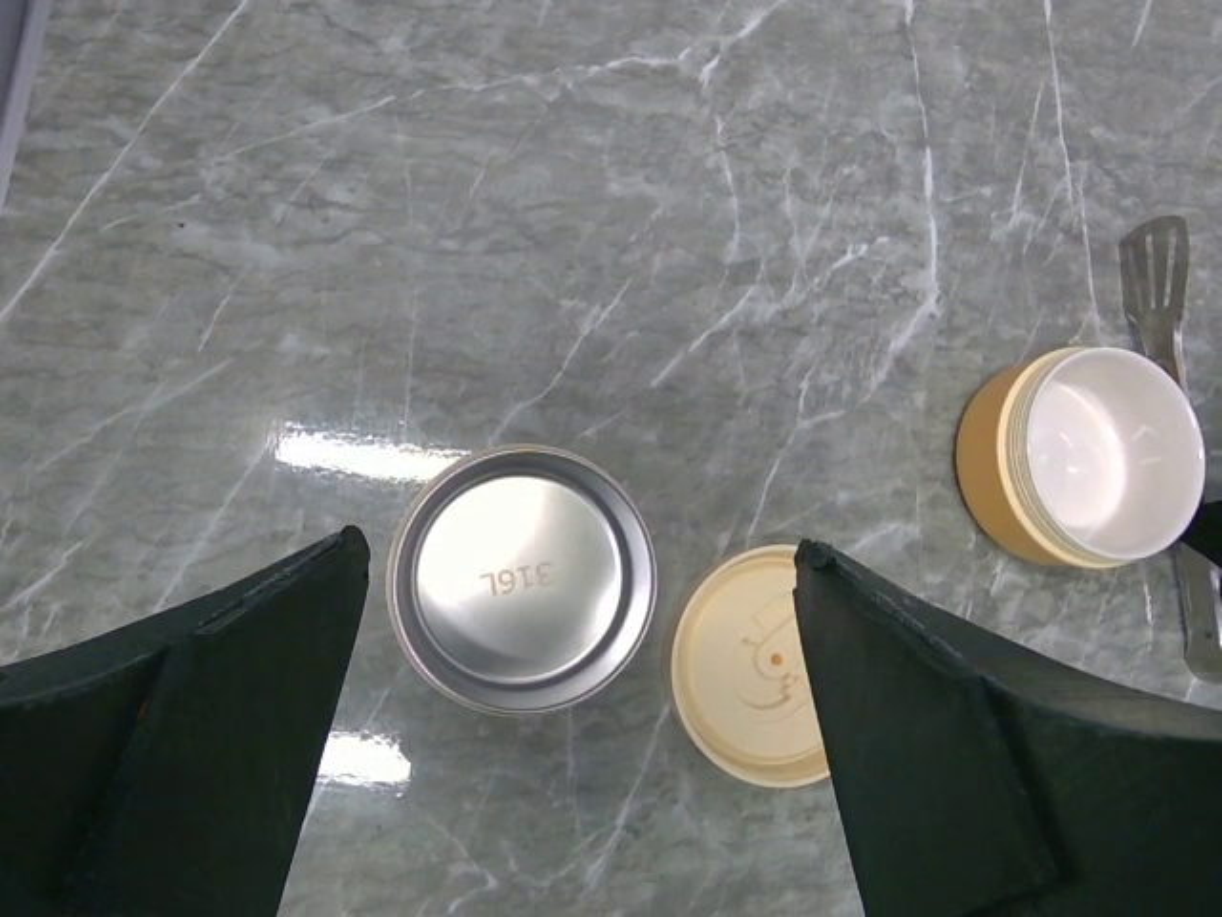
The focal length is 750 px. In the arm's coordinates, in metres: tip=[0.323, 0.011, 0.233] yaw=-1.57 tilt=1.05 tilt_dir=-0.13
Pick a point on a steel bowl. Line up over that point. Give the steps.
Steel bowl: pixel (524, 572)
Going straight down, the gripper lands at: (499, 568)
Offset right in the image ≈ 0.012 m
Offset up in the image ≈ -0.001 m
Image right, in the arm's axes = (cos(yaw), sin(yaw)) = (cos(-1.57), sin(-1.57)) = (0.001, -1.000)
Image up, in the arm's axes = (-sin(yaw), cos(yaw)) = (1.000, 0.001)
Move = offset right × image right + offset up × image up = 0.012 × (0.001, -1.000) + (-0.001) × (1.000, 0.001) = (-0.001, -0.012) m
New position = tip + move = (0.323, 0.011) + (-0.001, -0.012) = (0.322, -0.001) m
Length of the move = √((-0.001)² + (-0.012)²) = 0.012 m
Already lined up (within 0.02 m)? 0.012 < 0.02, so yes
